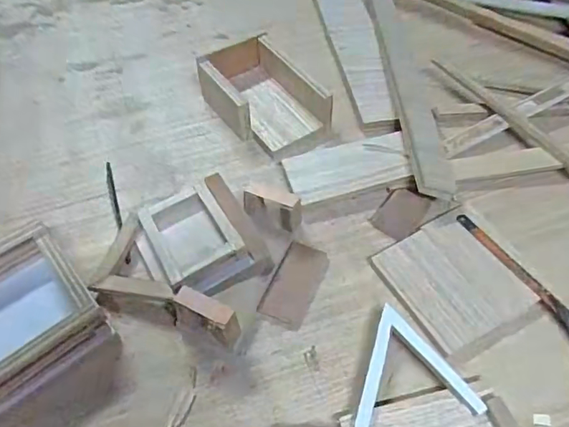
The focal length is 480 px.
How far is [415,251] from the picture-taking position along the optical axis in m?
0.51

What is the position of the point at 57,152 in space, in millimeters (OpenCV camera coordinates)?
(-281, -76, 599)

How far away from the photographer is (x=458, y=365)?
1.473ft

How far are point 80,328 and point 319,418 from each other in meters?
0.23

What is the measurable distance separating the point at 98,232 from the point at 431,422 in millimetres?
384

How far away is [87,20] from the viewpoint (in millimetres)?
810

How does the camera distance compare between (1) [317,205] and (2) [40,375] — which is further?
(1) [317,205]

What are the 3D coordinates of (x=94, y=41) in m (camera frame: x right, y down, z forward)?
(-0.303, -0.275, 0.775)

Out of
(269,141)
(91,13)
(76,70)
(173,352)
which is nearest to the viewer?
(173,352)

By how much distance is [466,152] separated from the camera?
1.964ft

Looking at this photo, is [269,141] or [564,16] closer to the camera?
[269,141]

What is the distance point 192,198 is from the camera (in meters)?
0.54

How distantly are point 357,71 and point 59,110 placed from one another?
1.348 ft

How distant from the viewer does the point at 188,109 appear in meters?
0.67

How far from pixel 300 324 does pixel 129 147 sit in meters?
0.33

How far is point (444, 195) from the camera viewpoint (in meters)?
0.54

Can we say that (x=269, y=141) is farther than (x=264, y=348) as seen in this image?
Yes

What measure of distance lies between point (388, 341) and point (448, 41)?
50.6 centimetres

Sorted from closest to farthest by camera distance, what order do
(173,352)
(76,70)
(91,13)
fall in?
(173,352) → (76,70) → (91,13)

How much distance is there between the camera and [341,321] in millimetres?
482

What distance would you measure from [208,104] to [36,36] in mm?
337

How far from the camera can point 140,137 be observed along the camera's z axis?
64.3 centimetres

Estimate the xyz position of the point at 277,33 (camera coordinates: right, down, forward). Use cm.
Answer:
(-1.1, -28.0, 75.2)
